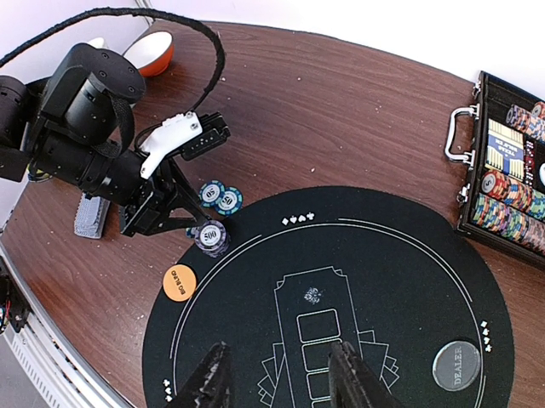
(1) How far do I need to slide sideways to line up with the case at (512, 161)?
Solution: Approximately 13.0 inches right.
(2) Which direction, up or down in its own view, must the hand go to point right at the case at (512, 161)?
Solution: The answer is up.
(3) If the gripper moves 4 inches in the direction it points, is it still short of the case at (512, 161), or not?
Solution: Yes
